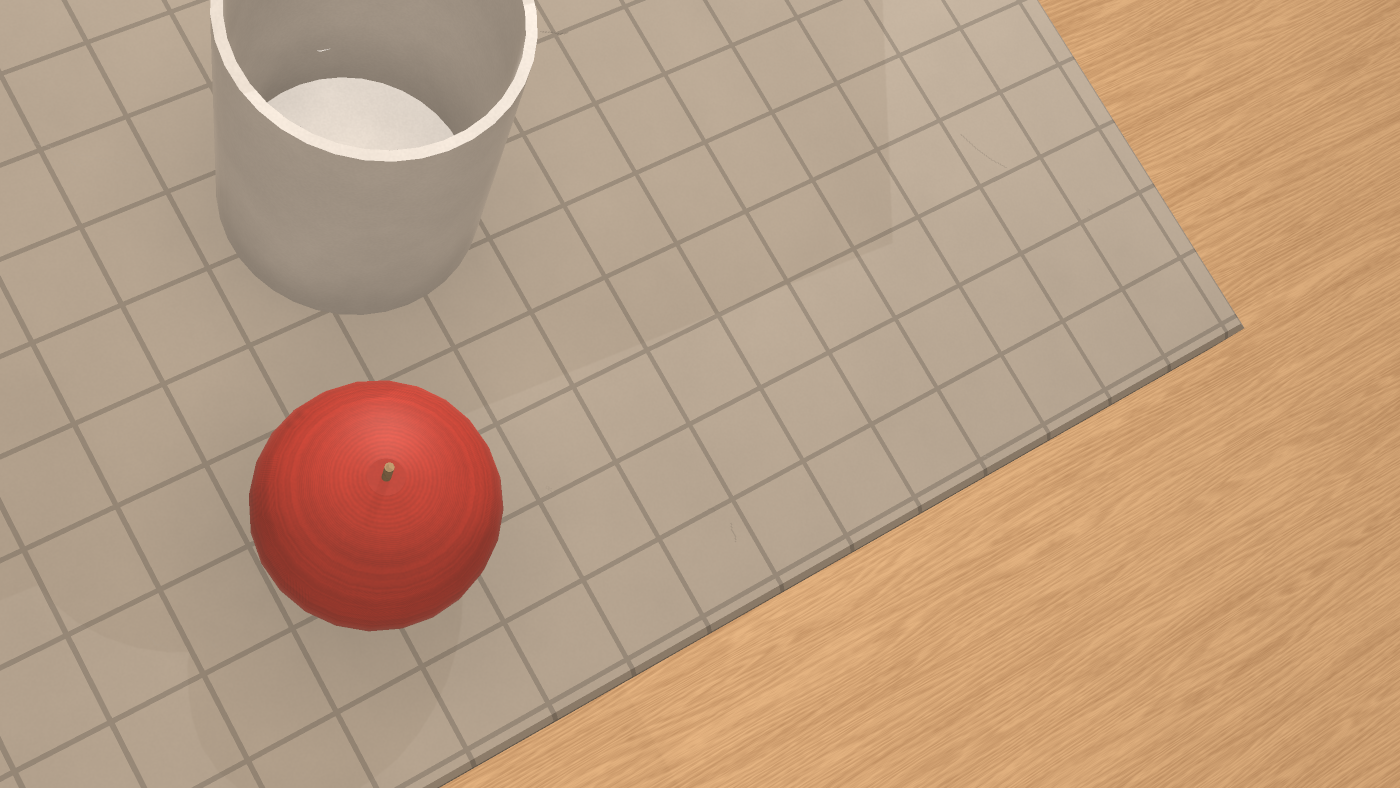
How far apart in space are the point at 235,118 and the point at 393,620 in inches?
5.41

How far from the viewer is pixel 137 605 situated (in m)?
0.482

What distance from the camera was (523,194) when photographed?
1.796 ft

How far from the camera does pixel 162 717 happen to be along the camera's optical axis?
0.475 meters

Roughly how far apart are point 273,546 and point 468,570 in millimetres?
51

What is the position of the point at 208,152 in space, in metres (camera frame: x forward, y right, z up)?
(0.526, -0.150, 0.074)

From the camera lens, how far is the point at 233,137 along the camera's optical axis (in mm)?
445

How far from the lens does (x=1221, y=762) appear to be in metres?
1.245

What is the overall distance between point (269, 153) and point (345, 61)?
0.107 meters

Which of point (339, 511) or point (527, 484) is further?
point (527, 484)

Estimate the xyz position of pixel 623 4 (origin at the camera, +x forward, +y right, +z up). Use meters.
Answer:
(0.577, -0.026, 0.131)

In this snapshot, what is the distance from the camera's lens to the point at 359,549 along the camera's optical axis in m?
0.443

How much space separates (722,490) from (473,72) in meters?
0.148

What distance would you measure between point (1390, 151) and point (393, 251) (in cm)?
118.8

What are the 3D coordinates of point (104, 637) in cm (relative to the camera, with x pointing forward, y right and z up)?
(47.7, -16.6, -6.8)

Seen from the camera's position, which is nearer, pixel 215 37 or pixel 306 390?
pixel 215 37

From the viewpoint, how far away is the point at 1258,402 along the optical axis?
1342 mm

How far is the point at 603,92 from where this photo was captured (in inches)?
22.25

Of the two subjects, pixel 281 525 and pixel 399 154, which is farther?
pixel 281 525

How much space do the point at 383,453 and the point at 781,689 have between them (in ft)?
2.518

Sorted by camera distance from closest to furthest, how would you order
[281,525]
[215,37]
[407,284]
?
[215,37] < [281,525] < [407,284]

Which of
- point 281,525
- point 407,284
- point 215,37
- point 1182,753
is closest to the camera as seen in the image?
point 215,37

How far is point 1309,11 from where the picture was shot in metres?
1.469
